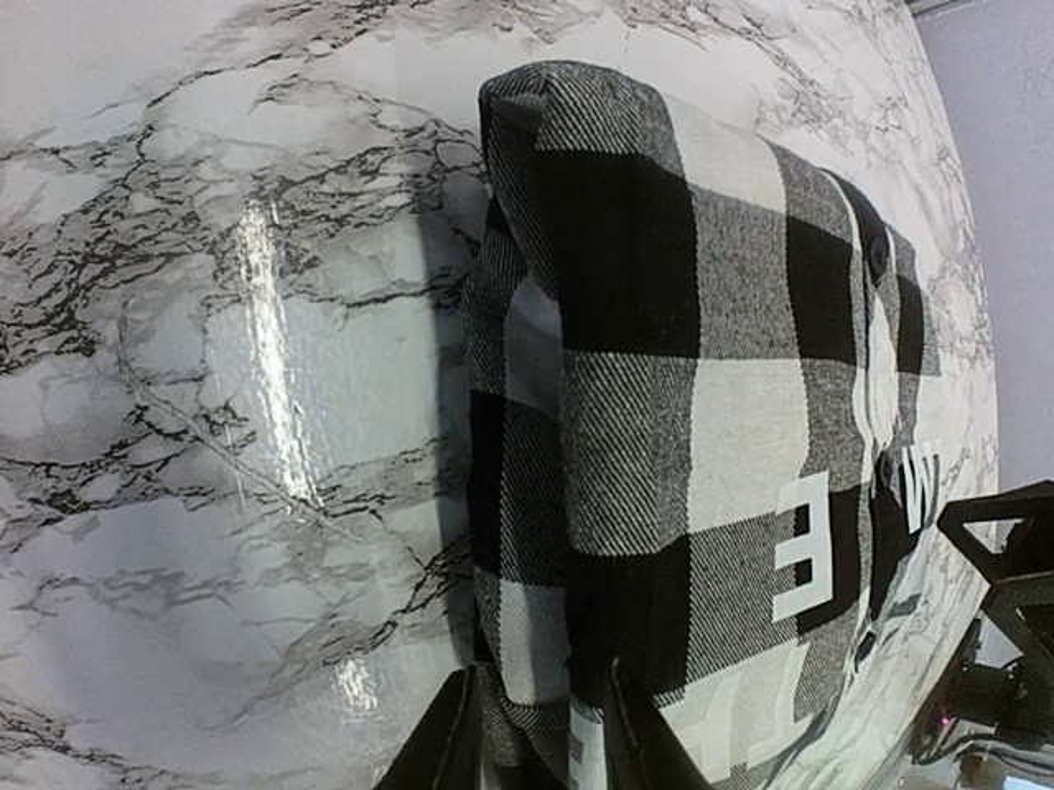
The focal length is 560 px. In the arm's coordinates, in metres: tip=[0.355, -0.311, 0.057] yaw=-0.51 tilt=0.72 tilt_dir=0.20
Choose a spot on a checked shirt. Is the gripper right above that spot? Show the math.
Checked shirt: at (659, 329)
Spot straight below the gripper: (488, 656)
Error right in the picture: about 0.020 m
Error up in the picture: about 0.066 m
Picture right, in the arm's axes = (cos(yaw), sin(yaw)) = (cos(-0.51), sin(-0.51)) = (0.873, -0.488)
Picture up, in the arm's axes = (-sin(yaw), cos(yaw)) = (0.488, 0.873)
Move = error right * picture right + error up * picture up = 0.020 * (0.873, -0.488) + 0.066 * (0.488, 0.873) = (0.050, 0.048) m
Target = tip + move = (0.355, -0.311) + (0.050, 0.048) = (0.405, -0.263) m
Distance to move = sqrt(0.050^2 + 0.048^2) = 0.069 m
Lined up (within 0.02 m)? 0.069 >= 0.02, so no
